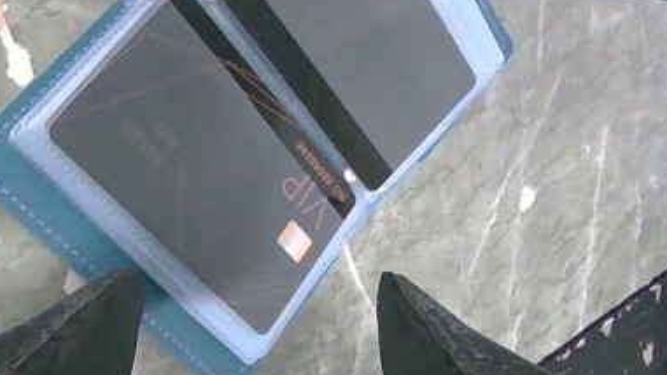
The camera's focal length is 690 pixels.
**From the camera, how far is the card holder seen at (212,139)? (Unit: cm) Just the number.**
18.5

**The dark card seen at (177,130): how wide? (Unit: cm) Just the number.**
5.1

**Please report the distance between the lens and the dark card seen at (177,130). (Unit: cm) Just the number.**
17.9

